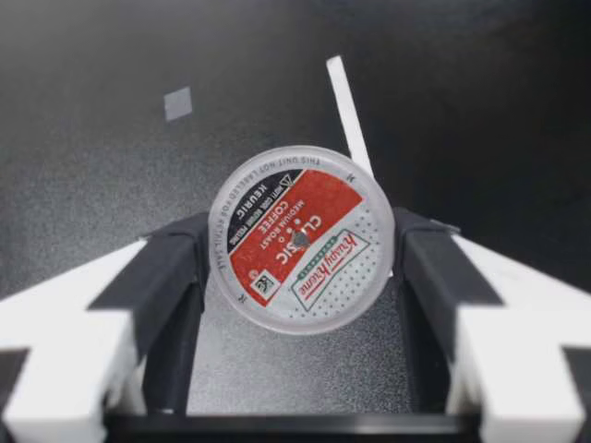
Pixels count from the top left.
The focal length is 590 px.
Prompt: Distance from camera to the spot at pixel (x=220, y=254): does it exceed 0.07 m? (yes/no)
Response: Yes.

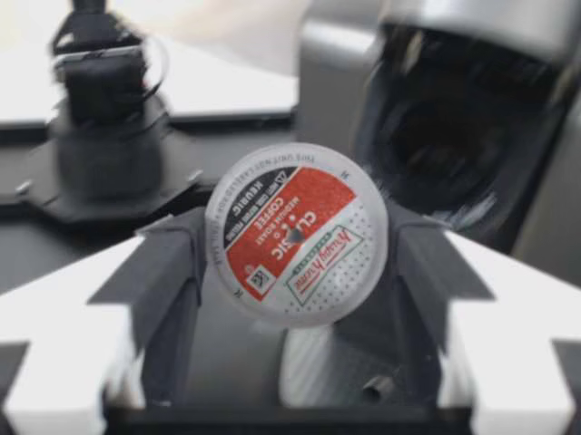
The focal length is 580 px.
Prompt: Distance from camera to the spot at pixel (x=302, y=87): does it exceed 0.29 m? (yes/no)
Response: Yes.

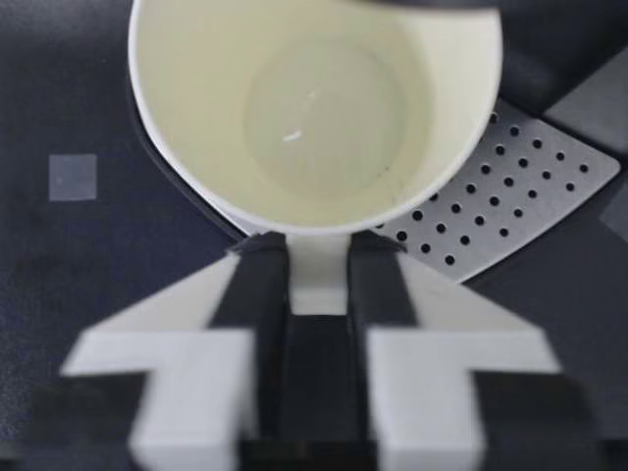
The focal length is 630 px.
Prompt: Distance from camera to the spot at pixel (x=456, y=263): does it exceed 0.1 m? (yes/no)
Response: Yes.

